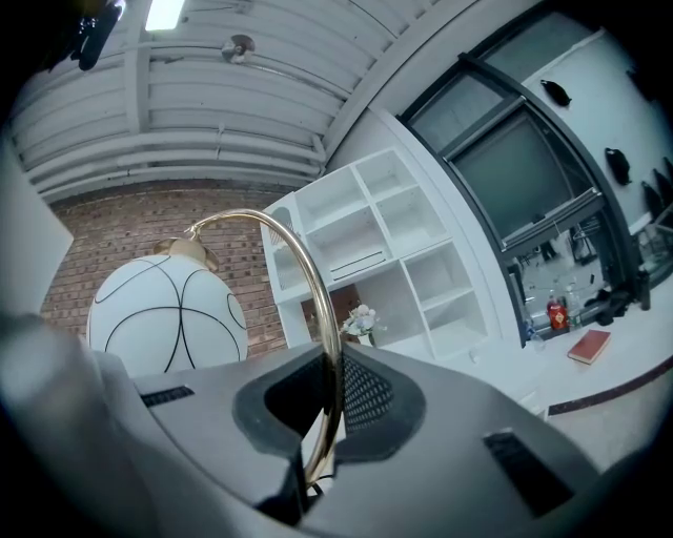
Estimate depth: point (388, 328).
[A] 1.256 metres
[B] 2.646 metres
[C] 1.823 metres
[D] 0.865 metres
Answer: [A] 1.256 metres
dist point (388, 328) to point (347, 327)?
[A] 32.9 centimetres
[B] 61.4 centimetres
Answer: [B] 61.4 centimetres
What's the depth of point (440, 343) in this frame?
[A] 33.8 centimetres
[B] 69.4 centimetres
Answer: [B] 69.4 centimetres
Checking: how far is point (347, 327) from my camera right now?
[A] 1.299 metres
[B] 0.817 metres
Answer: [B] 0.817 metres
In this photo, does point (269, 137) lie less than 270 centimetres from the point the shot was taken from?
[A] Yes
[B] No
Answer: [A] Yes
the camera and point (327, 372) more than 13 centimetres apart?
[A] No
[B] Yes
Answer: [A] No
